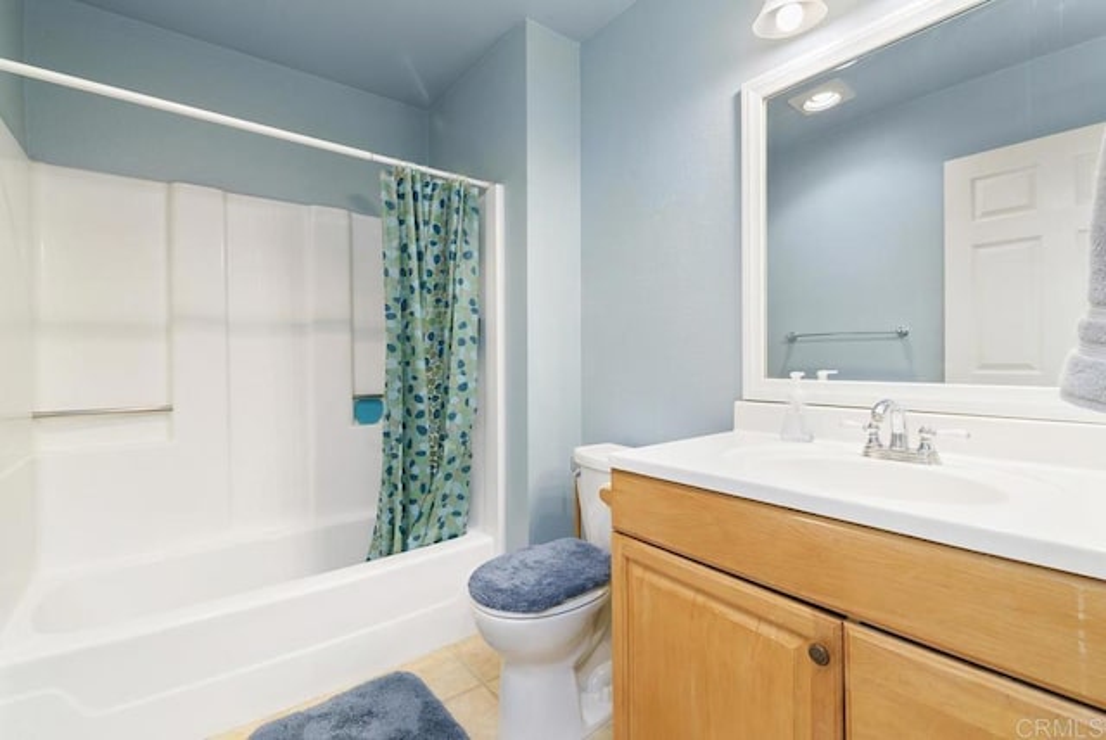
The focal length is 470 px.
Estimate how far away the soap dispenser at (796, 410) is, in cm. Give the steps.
Opposite edges: (797, 371), (796, 442)
Real span ≈ 18.7 cm
Span in the image = sqrt((797 - 796)^2 + (442 - 371)^2) = 71 px
Depth = focal length * real span / span in the image = 470 * 18.7 / 71 = 123.8 cm
